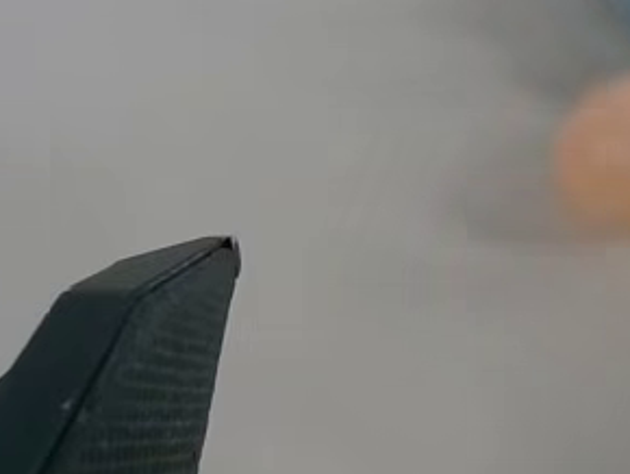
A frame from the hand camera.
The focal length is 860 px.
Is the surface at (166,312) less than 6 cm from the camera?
no
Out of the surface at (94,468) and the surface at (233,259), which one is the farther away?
In terms of distance to the camera, between the surface at (94,468) and the surface at (233,259) the larger belongs to the surface at (233,259).
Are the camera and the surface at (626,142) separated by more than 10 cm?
yes
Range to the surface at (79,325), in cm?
From where the picture was taken, the surface at (79,325) is about 7.6 cm away.
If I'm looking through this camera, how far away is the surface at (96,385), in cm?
Along the camera's viewing axis, the surface at (96,385) is 6.9 cm out.
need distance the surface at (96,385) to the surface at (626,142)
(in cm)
As the crow flies, the surface at (96,385) to the surface at (626,142) is 14.9 cm.
